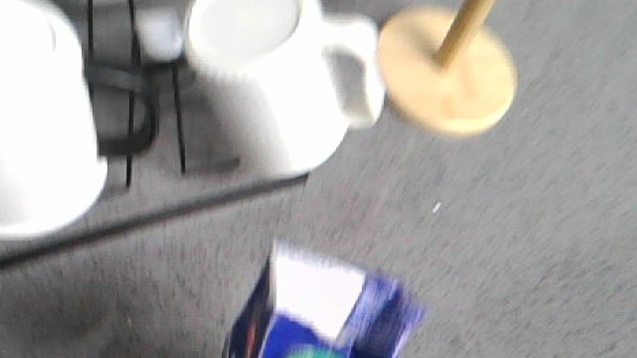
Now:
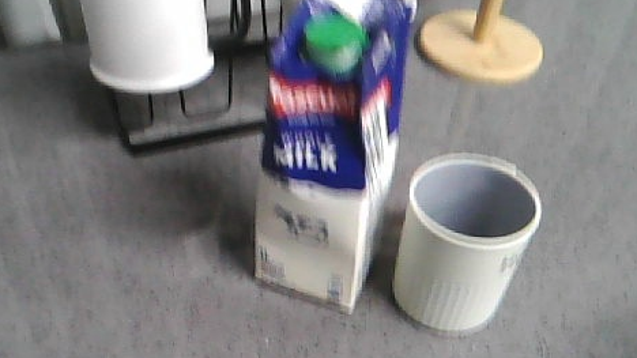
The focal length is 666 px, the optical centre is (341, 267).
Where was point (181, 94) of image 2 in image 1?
hidden
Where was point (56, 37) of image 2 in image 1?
out of view
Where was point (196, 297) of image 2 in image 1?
out of view
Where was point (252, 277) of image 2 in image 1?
out of view
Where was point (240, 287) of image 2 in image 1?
out of view
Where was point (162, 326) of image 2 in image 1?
out of view
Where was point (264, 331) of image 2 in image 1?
out of view
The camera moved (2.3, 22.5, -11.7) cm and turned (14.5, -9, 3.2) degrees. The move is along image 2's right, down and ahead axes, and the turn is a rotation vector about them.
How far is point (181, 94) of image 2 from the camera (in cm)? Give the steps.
Match in image 1: hidden, so can't triangulate
Estimated depth ~ 60.9 cm
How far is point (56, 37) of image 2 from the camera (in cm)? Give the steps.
Match in image 1: out of view, so can't triangulate
Estimated depth ~ 68.1 cm
